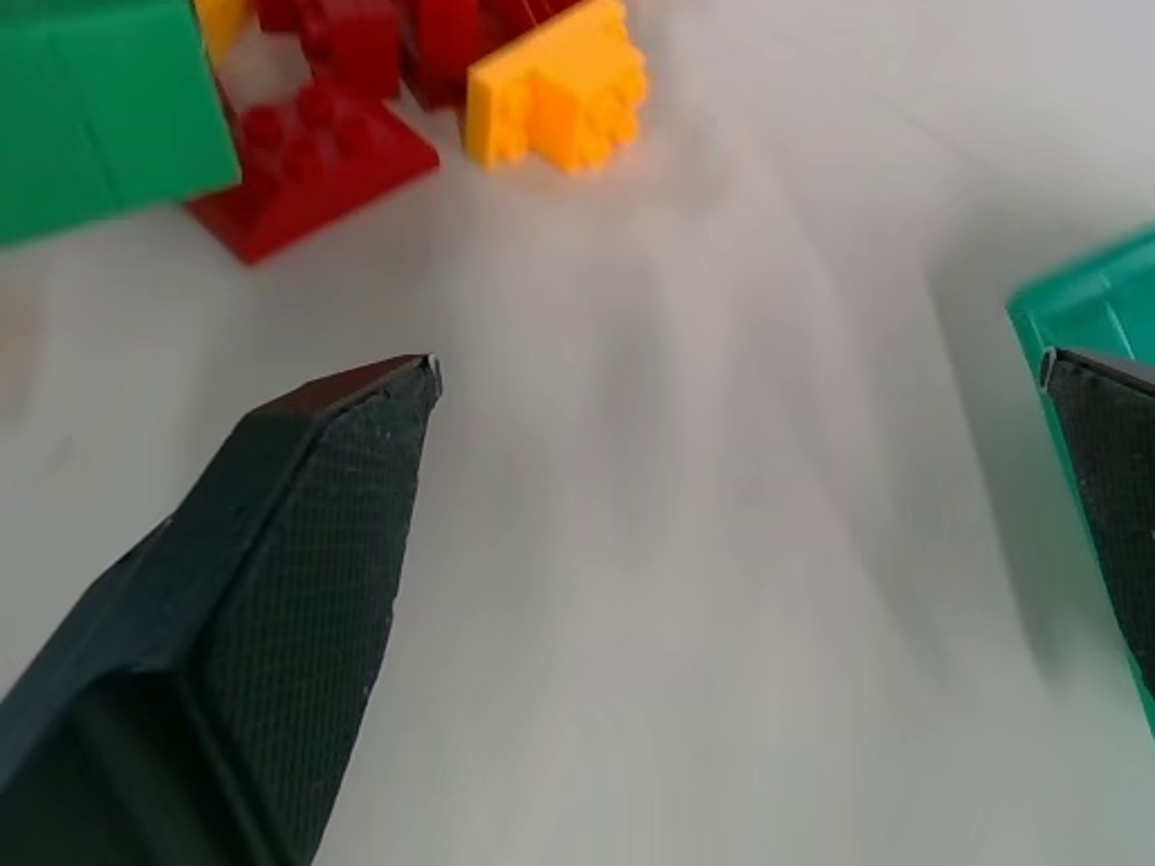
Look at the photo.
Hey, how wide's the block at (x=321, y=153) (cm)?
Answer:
I'd say 3.4cm.
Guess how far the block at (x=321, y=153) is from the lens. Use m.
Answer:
It's 0.226m away.
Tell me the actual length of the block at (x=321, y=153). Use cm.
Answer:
My estimate is 5.6cm.
